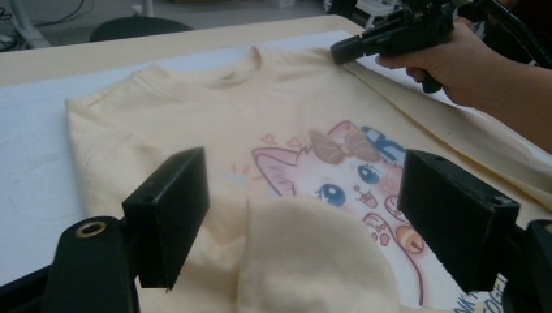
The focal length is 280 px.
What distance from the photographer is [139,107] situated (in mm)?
244

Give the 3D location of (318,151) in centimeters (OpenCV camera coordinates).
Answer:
(3.8, -0.5, 26.0)

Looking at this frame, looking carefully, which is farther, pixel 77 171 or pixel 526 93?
pixel 526 93

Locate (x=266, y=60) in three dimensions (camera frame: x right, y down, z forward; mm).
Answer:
(-12, -115, 338)

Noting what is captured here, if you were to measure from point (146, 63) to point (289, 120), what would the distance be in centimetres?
16.6

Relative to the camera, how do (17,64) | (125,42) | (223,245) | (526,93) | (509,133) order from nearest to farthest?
(223,245) < (17,64) < (526,93) < (125,42) < (509,133)

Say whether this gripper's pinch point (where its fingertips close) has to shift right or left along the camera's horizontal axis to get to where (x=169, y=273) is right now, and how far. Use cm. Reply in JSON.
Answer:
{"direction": "left", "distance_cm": 3.6}

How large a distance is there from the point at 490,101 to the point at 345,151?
0.190 m

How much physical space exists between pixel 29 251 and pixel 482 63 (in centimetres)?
41.8

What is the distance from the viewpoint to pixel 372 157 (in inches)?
10.81

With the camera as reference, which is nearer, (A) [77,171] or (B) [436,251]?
(B) [436,251]

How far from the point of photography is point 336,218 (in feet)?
0.568

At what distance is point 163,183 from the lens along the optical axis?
0.074 metres

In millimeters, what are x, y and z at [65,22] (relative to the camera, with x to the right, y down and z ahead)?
(-1099, -700, 1461)

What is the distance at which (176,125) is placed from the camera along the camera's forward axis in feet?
0.787

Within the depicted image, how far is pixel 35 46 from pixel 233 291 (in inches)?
61.54

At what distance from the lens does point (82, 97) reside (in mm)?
237

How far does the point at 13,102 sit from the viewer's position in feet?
0.718

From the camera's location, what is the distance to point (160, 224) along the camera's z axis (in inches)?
2.65

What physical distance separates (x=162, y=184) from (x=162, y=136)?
170 millimetres

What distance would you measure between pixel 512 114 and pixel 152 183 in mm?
380

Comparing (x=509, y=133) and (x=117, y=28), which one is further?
(x=117, y=28)

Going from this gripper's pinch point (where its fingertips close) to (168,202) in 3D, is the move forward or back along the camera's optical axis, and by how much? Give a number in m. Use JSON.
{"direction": "back", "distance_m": 0.042}

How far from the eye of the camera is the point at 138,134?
0.224m

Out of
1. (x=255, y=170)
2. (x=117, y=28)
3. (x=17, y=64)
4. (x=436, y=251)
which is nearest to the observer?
(x=436, y=251)

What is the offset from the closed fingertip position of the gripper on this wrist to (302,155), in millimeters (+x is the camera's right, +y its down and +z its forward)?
(14, -9, 139)

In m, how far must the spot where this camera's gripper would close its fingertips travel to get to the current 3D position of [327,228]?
0.069
